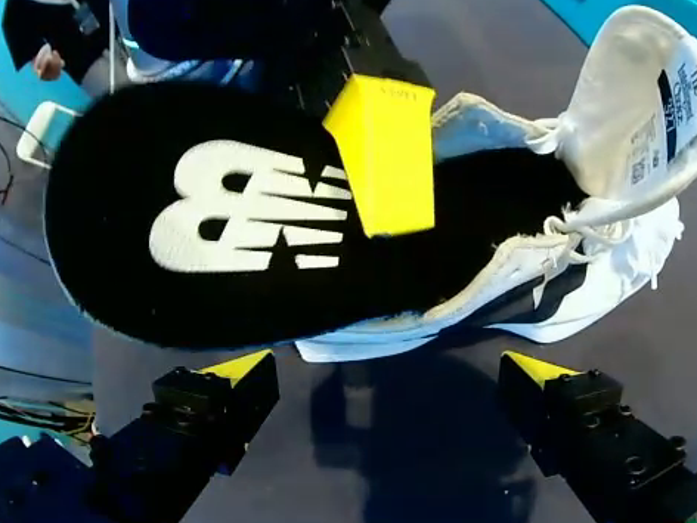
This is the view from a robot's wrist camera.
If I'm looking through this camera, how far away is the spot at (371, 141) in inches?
2.9
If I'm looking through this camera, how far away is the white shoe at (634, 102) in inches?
2.5
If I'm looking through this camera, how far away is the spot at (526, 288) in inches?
4.6
